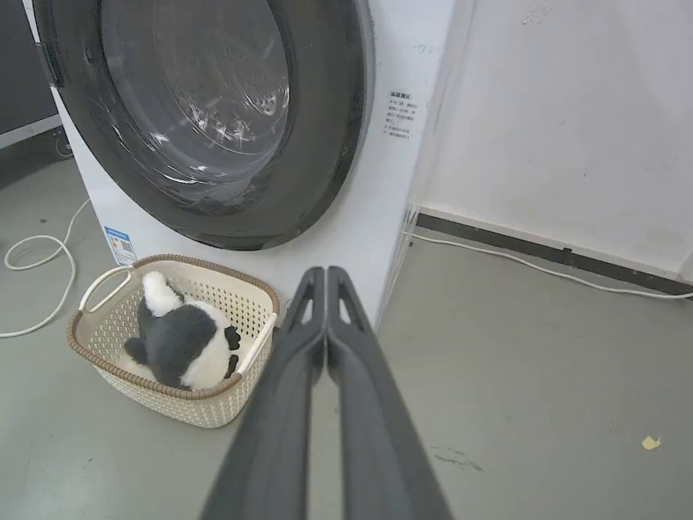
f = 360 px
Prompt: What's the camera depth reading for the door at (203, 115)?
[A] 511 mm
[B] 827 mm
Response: [A] 511 mm

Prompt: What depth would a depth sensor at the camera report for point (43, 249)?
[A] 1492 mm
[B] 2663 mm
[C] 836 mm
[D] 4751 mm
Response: [C] 836 mm

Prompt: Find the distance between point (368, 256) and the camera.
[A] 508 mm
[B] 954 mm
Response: [A] 508 mm

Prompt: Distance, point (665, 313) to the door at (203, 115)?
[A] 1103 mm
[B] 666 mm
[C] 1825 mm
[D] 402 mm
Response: [A] 1103 mm

